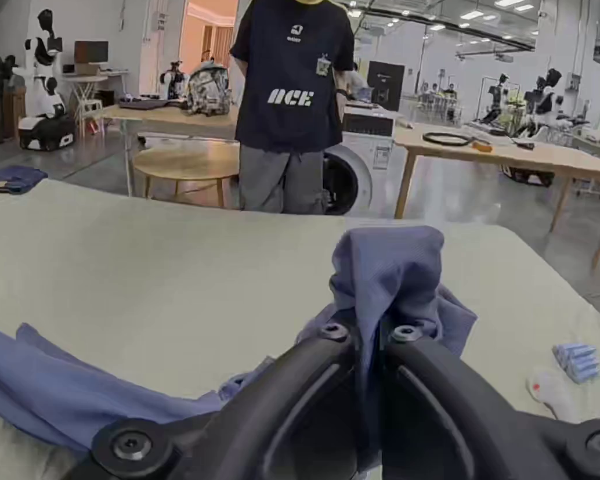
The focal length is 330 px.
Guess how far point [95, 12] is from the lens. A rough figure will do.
roughly 4.1 metres
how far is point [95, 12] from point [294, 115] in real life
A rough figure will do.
roughly 5.6 metres
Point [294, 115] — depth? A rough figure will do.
roughly 1.2 metres
